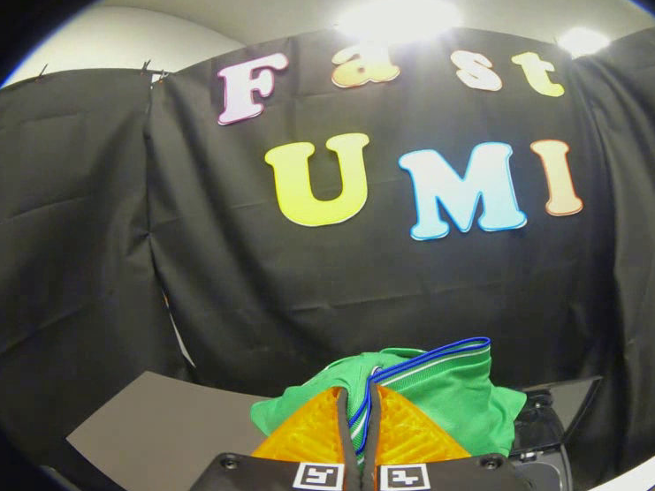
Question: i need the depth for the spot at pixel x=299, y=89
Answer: 0.808 m

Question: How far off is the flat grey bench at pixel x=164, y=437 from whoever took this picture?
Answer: 0.259 m

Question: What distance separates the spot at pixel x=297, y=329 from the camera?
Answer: 0.902 m

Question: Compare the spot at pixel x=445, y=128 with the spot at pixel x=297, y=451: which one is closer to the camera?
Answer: the spot at pixel x=297, y=451

